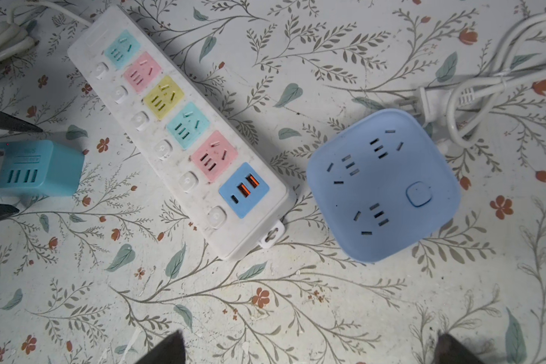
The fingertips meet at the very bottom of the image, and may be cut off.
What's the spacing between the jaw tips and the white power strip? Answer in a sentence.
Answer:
Measured from the fingertips, the white power strip is 21 cm away.
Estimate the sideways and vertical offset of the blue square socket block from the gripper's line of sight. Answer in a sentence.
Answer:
To aim the arm at the blue square socket block, jog it 6 cm right and 2 cm up.
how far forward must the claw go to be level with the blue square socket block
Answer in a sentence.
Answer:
Projected onto the approach axis, the distance from the fingertips to the blue square socket block comes to 11 cm.
